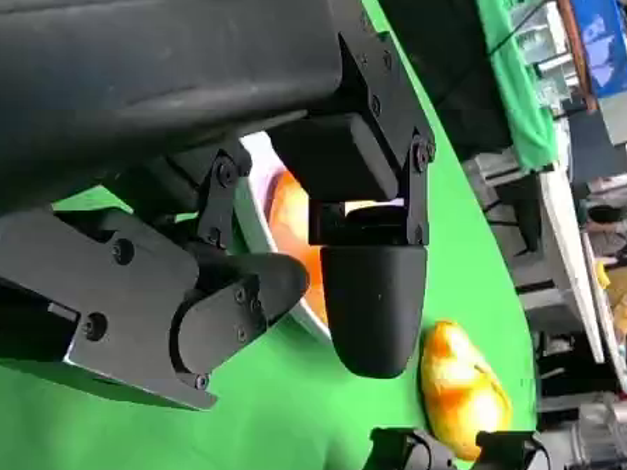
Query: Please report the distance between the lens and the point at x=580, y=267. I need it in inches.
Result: approx. 55.2 in
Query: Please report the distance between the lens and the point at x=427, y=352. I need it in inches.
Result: approx. 16.0 in
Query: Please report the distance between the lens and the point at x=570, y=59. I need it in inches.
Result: approx. 41.5 in
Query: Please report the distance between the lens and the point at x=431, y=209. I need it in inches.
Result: approx. 21.3 in
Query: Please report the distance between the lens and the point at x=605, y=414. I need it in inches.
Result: approx. 93.7 in
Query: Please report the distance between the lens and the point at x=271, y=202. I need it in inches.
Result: approx. 10.5 in
